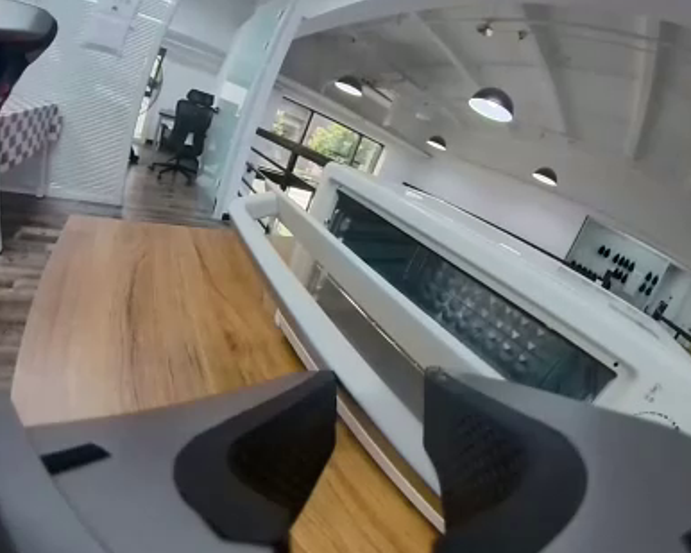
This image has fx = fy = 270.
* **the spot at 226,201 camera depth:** 265 cm
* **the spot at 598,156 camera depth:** 390 cm
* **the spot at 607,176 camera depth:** 384 cm
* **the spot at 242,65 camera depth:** 232 cm
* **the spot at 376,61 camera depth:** 481 cm
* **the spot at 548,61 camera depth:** 253 cm
